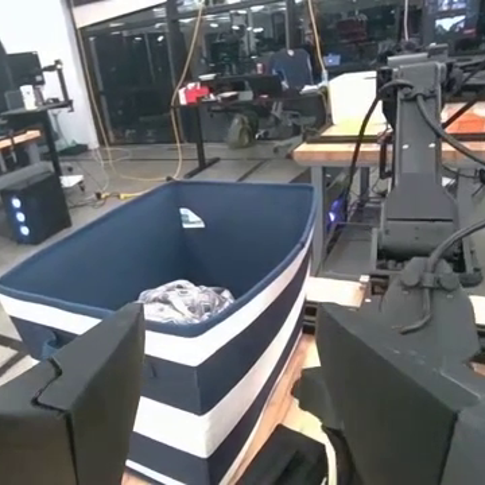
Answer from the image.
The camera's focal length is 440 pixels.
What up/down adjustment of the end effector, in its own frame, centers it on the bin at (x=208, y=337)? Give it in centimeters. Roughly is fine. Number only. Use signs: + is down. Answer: 14
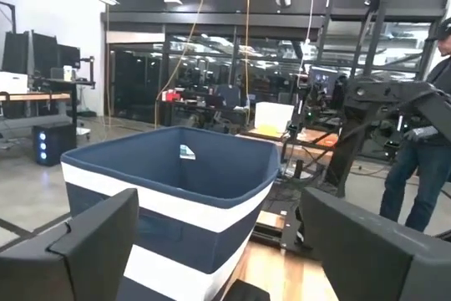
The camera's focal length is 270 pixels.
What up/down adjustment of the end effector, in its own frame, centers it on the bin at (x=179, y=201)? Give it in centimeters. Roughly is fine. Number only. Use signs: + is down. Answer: 11
